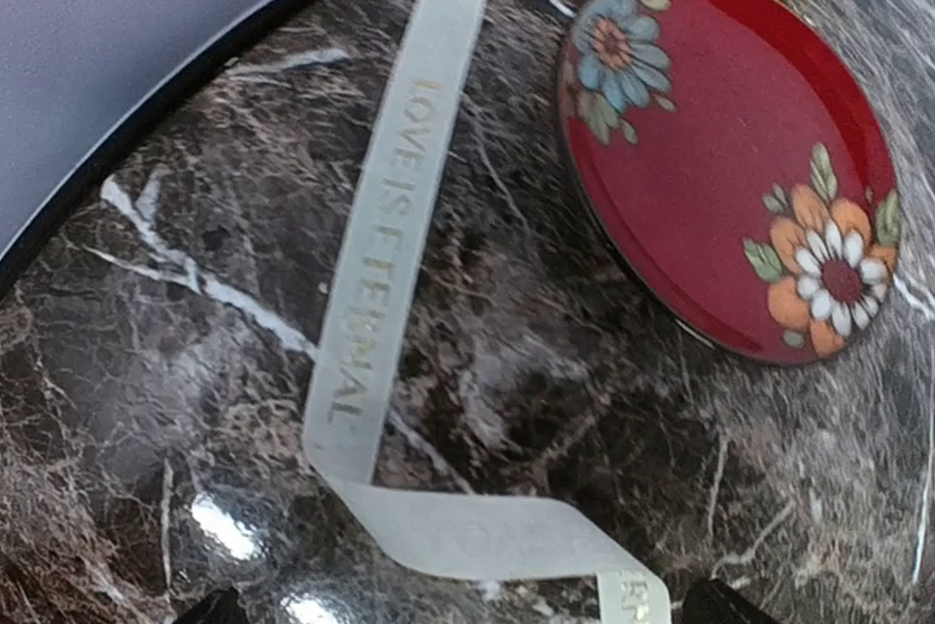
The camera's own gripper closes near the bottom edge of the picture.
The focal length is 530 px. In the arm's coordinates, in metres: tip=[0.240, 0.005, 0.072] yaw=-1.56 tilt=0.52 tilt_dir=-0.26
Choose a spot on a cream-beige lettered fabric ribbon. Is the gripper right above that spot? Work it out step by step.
Cream-beige lettered fabric ribbon: pixel (455, 536)
Spot straight below the gripper: (436, 536)
Gap right in the picture ≈ 0.006 m
Gap up in the picture ≈ 0.000 m
Picture right, in the arm's axes = (cos(yaw), sin(yaw)) = (cos(-1.56), sin(-1.56)) = (0.011, -1.000)
Picture up, in the arm's axes = (-sin(yaw), cos(yaw)) = (1.000, 0.011)
Move = gap right · picture right + gap up · picture up = 0.006 · (0.011, -1.000) + 0.000 · (1.000, 0.011) = (0.000, -0.006) m
New position = tip + move = (0.240, 0.005) + (0.000, -0.006) = (0.240, -0.001) m
Length of the move = √(0.000² + (-0.006)²) = 0.006 m
Lined up (within 0.02 m)? 0.006 < 0.02, so yes
